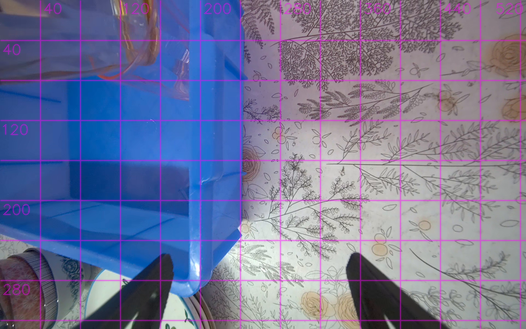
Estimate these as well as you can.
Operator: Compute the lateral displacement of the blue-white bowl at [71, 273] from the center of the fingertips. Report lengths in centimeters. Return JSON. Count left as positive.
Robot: {"left_cm": 28.3}
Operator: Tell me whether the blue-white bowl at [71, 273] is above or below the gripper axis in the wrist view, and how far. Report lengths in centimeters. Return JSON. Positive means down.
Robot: {"down_cm": 18.2}
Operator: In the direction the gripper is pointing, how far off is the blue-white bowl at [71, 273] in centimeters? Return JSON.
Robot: {"estimate_cm": 11.9}
